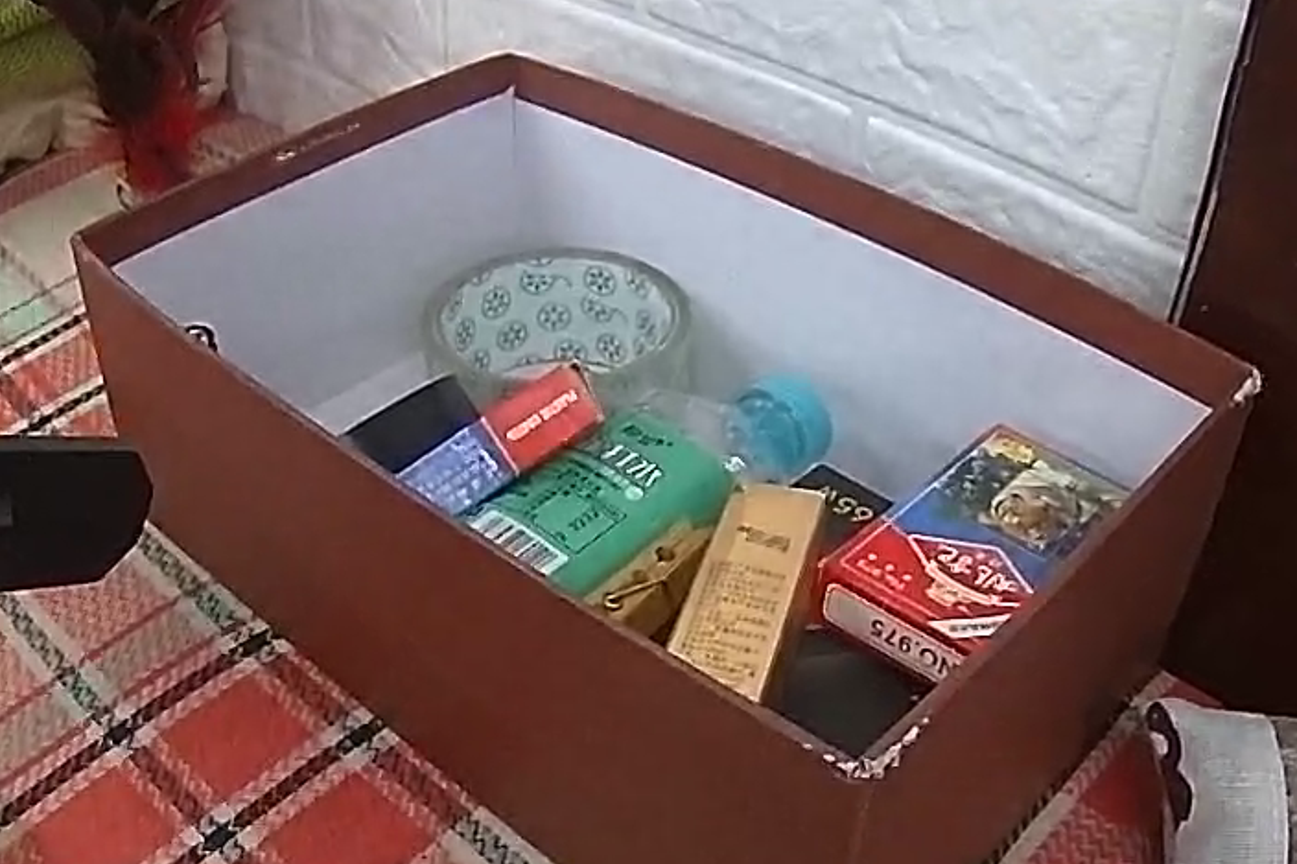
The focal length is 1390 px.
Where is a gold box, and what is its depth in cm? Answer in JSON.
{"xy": [758, 586], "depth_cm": 31.8}
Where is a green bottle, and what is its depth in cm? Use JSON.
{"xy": [619, 503], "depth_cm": 36.5}
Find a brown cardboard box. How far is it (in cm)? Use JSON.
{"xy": [592, 743], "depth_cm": 29.8}
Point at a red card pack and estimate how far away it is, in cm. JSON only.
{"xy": [951, 549], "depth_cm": 34.7}
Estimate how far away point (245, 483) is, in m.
0.35
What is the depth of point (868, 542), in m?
0.35
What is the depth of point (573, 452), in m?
0.38
